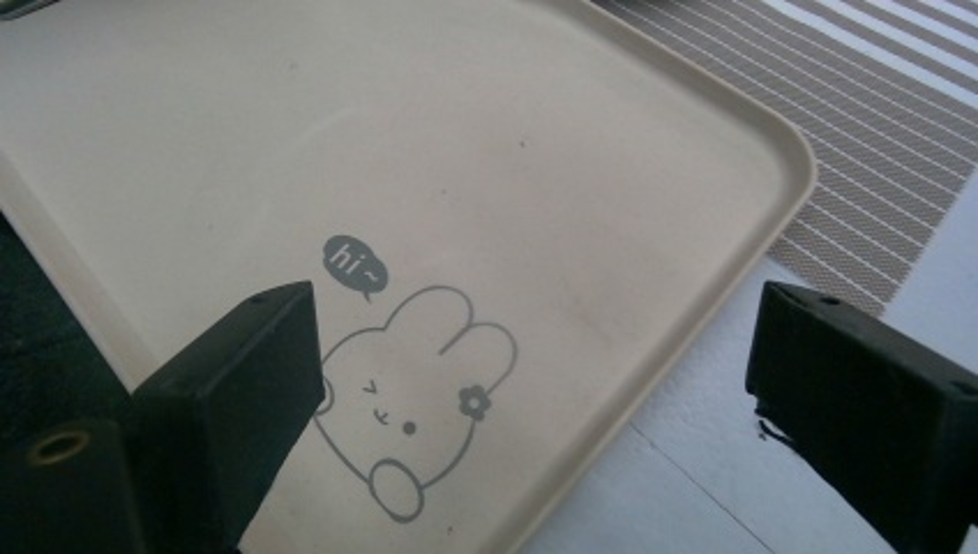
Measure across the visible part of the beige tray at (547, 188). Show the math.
Actual size ≈ 26.0 cm
Edges: (54, 277), (739, 277)
Size in pixels = 739 - 54 = 685 px
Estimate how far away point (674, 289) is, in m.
0.199
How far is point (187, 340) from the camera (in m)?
0.183
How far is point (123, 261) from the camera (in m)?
0.198
